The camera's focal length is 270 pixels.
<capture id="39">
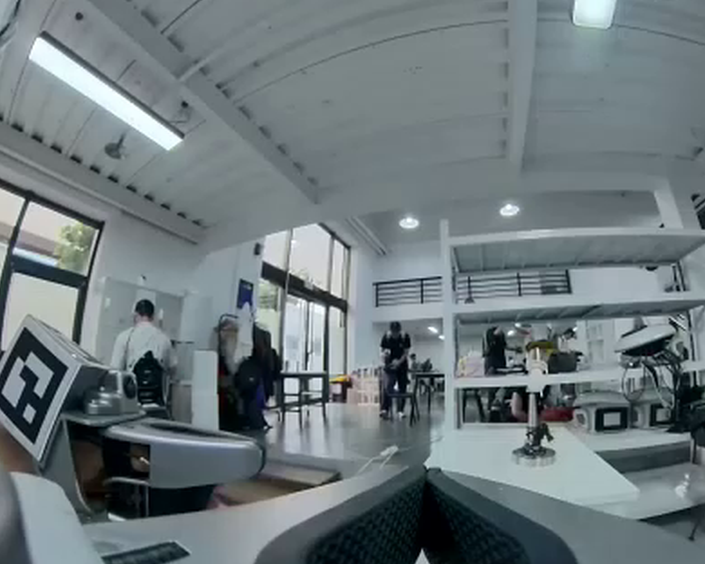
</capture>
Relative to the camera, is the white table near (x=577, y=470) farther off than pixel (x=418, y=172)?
no
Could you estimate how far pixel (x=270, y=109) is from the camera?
1.9 m
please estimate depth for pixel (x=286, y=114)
2.0 m
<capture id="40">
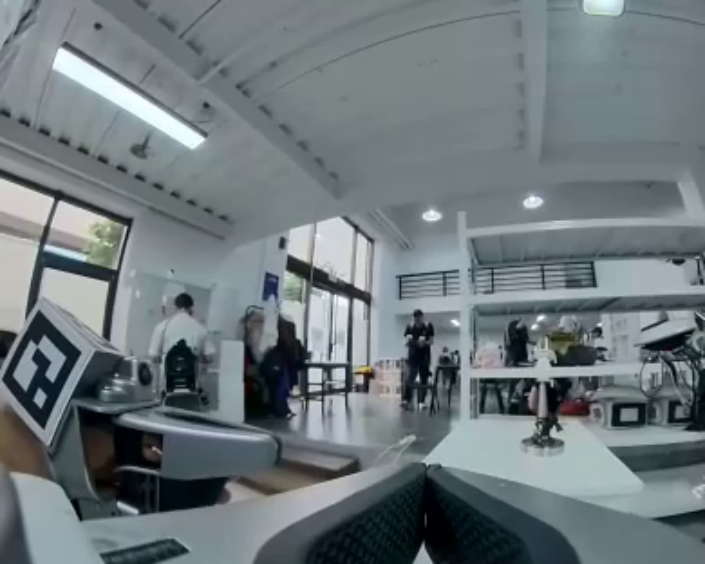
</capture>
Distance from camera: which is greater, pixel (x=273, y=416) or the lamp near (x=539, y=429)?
pixel (x=273, y=416)
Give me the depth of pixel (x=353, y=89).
1.8 m
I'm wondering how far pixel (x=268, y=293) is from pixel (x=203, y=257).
1.1 m
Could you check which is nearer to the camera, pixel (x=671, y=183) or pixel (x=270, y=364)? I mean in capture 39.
pixel (x=671, y=183)
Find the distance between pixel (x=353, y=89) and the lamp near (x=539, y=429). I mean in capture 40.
2.2 m
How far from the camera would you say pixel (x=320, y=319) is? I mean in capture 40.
5.8 m
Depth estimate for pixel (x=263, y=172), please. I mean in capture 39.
2.6 m
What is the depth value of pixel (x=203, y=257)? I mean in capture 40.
3.5 m
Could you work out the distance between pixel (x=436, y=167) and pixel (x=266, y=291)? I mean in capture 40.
3.1 m
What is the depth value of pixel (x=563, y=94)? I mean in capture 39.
1.3 m
